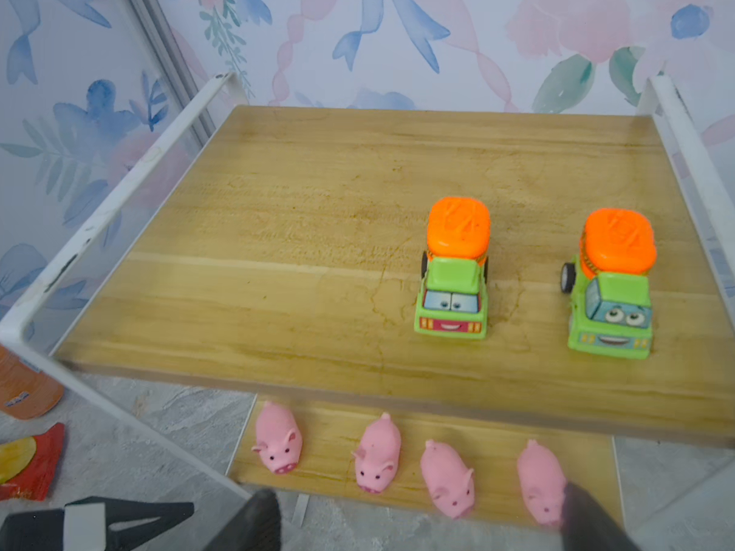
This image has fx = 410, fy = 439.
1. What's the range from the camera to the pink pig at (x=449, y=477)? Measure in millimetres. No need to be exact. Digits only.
278
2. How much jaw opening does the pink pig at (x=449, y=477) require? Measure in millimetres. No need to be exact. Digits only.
33
